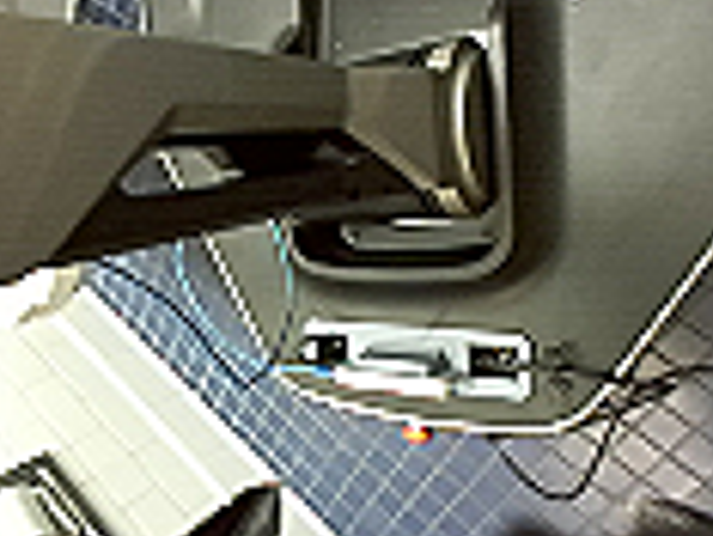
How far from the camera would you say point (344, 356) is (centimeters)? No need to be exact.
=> Roughly 51 centimeters.
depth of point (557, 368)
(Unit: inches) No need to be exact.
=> Roughly 16 inches.
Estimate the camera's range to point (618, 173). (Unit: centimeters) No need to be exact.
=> Roughly 37 centimeters.
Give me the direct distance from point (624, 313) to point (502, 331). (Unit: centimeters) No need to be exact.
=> Roughly 9 centimeters.
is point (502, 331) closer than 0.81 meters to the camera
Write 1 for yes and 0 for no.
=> 1
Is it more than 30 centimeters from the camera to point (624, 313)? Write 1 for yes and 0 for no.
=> 1
